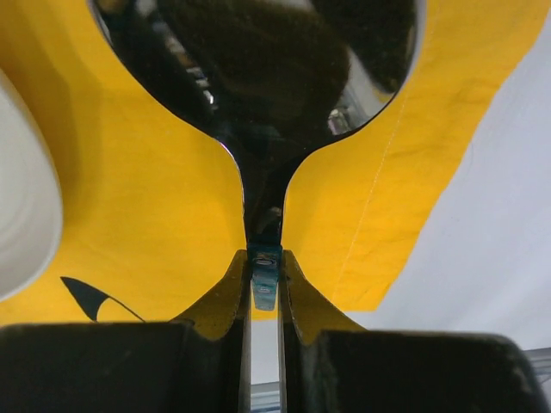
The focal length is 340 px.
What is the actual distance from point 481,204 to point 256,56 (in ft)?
0.60

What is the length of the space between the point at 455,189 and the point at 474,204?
0.075 ft

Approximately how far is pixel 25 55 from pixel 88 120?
28 mm

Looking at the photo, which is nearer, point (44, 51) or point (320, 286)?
point (44, 51)

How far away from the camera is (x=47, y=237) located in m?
0.15

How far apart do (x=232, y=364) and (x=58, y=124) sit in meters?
0.13

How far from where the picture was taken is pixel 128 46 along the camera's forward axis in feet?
0.24

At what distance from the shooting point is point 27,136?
12.1 centimetres

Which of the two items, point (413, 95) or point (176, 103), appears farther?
point (413, 95)

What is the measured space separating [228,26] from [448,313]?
1.069 ft

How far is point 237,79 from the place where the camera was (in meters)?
0.08

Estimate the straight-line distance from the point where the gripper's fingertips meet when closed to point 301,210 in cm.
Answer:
4.5

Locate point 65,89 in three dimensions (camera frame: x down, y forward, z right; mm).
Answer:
(-44, 124, -78)

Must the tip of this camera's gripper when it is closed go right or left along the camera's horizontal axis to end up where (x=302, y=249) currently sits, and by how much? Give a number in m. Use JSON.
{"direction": "right", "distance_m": 0.021}

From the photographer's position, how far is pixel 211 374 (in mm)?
48

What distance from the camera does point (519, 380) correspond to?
3.1cm

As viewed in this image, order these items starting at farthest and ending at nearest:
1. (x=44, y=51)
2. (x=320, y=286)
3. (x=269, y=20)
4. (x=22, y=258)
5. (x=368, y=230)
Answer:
(x=320, y=286) > (x=368, y=230) > (x=22, y=258) > (x=44, y=51) > (x=269, y=20)

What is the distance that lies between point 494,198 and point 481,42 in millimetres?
104

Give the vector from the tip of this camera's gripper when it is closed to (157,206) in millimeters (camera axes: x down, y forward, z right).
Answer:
(-21, 22, -56)

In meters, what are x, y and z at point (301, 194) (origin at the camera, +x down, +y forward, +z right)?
(-0.008, 0.177, 0.014)

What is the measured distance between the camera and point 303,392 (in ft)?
0.17

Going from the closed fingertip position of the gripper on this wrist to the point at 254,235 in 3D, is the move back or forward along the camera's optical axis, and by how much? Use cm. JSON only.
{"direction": "back", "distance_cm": 3.2}

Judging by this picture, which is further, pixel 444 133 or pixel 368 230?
pixel 368 230

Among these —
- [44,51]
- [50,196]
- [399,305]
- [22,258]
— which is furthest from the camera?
[399,305]

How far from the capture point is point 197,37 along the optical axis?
0.07 meters

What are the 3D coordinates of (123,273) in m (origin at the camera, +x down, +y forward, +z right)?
(0.039, 0.206, -0.093)

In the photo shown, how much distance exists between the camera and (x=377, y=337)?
0.109 ft
